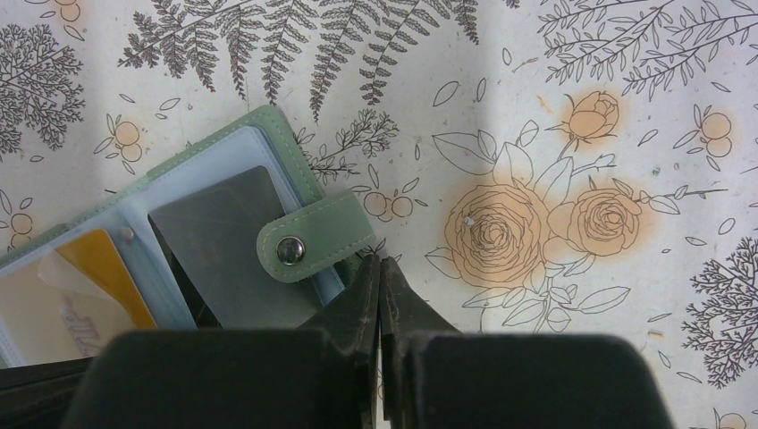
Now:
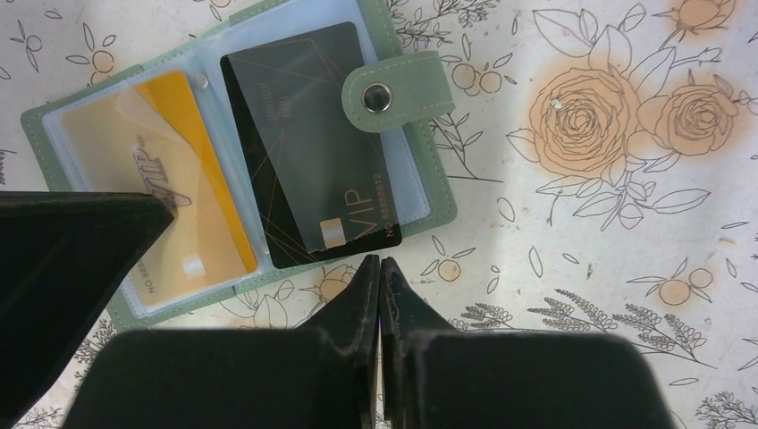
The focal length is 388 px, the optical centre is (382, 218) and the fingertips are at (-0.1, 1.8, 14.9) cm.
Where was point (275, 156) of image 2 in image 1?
[213, 300]
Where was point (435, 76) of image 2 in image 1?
[352, 215]
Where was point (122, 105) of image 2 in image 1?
[45, 271]
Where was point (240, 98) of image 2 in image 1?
[168, 251]
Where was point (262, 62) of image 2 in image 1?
[184, 214]
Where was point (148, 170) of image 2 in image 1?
[79, 329]
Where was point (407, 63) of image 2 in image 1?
[320, 210]
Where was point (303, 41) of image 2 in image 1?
[220, 190]
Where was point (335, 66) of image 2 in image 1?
[255, 210]
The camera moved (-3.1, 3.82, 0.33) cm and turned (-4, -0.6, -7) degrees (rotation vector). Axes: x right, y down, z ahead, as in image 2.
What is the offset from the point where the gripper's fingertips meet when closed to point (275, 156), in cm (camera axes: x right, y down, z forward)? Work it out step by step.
Same point in image 1: (213, 300)
Lens distortion: small
Corrected for the turn = (213, 300) rotated by (4, 0.6, 7) degrees = (213, 251)
Shift in y = 251 - 156 = 95 px
Pixels from centre = 251 - 218 = 33 px
Depth = (focal length × move down - pixels from centre × move ahead) / shift = (388 × 3.82 - 33 × 0.33) / 95 = (1482.16 - 10.89) / 95 = 1471.27 / 95 = 15.5 cm
Right of the camera = (x - centre x) × depth / focal length = (275 - 382) × 15.5 / 388 = -4.3 cm
Down from the camera = (y - centre y) × depth / focal length = (156 - 218) × 15.5 / 388 = -2.5 cm
From the fingertips = (right, down, depth) - fingertips = (-4.3, -2.5, 15.5) - (-0.1, 1.8, 14.9) = (-4.2, -4.3, 0.6) cm
If I closed now, would that point be between the fingertips? no
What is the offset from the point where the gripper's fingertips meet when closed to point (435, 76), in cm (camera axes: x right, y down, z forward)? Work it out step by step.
Same point in image 1: (352, 215)
Lens distortion: small
Corrected for the turn = (352, 215) rotated by (4, 0.6, 7) degrees = (358, 185)
Shift in y = 185 - 76 = 109 px
Pixels from centre = 185 - 218 = -33 px
Depth = (focal length × move down - pixels from centre × move ahead) / shift = (388 × 3.82 - (-33) × 0.33) / 109 = (1482.16 - (-10.89)) / 109 = 1493.05 / 109 = 13.7 cm
Right of the camera = (x - centre x) × depth / focal length = (435 - 382) × 13.7 / 388 = 1.9 cm
Down from the camera = (y - centre y) × depth / focal length = (76 - 218) × 13.7 / 388 = -5.0 cm
From the fingertips = (right, down, depth) - fingertips = (1.9, -5.0, 13.7) - (-0.1, 1.8, 14.9) = (2.0, -6.8, -1.2) cm
If I closed now, would that point be between the fingertips? no
